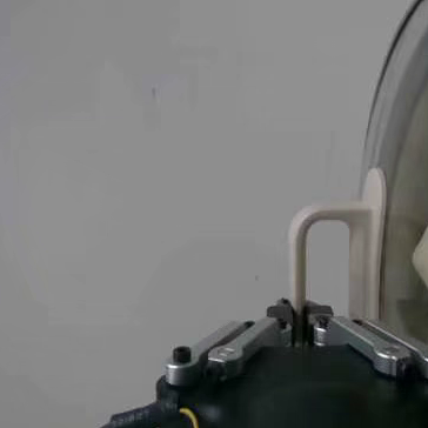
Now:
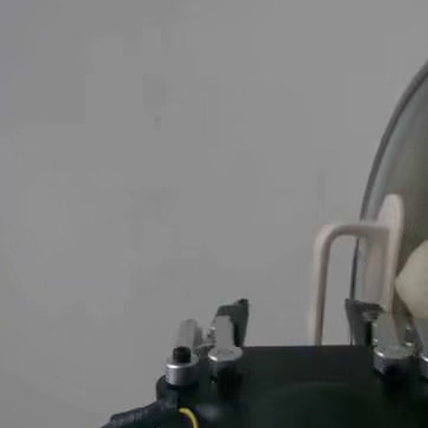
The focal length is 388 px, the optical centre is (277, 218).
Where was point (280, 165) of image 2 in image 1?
[288, 132]
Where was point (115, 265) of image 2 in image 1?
[126, 242]
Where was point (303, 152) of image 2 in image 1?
[313, 117]
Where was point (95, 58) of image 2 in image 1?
[88, 27]
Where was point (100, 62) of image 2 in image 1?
[94, 32]
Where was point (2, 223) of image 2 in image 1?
[11, 206]
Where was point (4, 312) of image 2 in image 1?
[21, 292]
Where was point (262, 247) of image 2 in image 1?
[273, 219]
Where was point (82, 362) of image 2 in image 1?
[101, 339]
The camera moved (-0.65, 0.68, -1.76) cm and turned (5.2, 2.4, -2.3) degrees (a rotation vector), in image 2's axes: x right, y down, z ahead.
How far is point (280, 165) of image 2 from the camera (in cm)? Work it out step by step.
In image 1: (288, 132)
Lens distortion: small
Corrected for the turn = (288, 132) rotated by (-5.2, -2.4, 2.3) degrees = (274, 169)
Parallax in x = 274 − 280 = -6 px, too small to triangulate
Depth ≈ 50.8 cm
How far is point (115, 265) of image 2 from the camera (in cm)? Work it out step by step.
In image 1: (126, 242)
Lens distortion: small
Corrected for the turn = (126, 242) rotated by (-5.2, -2.4, 2.3) degrees = (104, 272)
Parallax in x = 104 − 115 = -11 px
Pixels from centre = 104 − 277 = -173 px
Depth = (focal length × move right − pixels from centre × move ahead) / parallax = (388 × (-0.65) − (-173) × (-1.76)) / (-11) = (-252.2 − 304.48) / (-11) = -556.68 / (-11) = 50.6 cm
